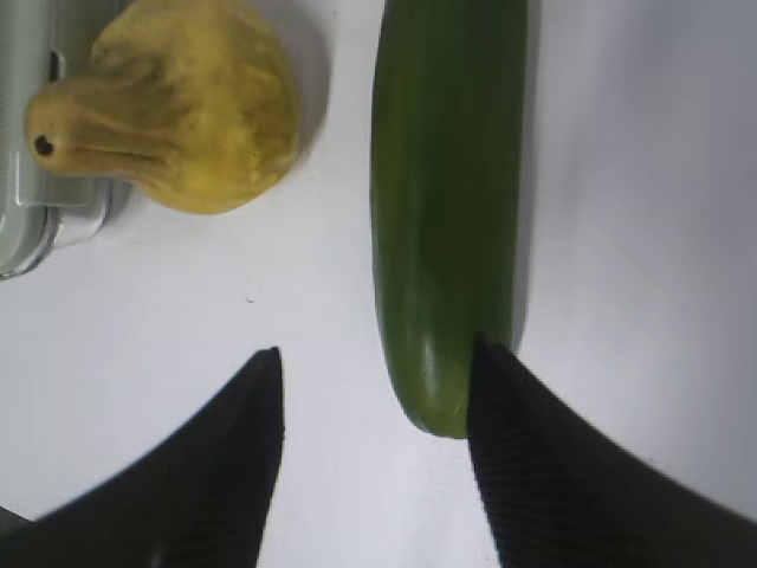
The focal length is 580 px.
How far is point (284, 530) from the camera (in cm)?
24.3
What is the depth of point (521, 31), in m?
0.18
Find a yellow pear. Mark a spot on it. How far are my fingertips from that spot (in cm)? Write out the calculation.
Where the fingertips would meet: pixel (375, 384), depth ≈ 12.1 cm
Yellow pear: pixel (182, 109), depth ≈ 17.0 cm
Forward = object depth − fingertip depth = 17.0 − 12.1 = 4.9 cm
Right of the fingertips ≈ -5.7 cm
Down from the fingertips ≈ -7.0 cm
Distance = √(forward² + right² + down²) = √(4.9² + (-5.7)² + (-7.0)²) = 10.3 cm
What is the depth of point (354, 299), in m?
0.22
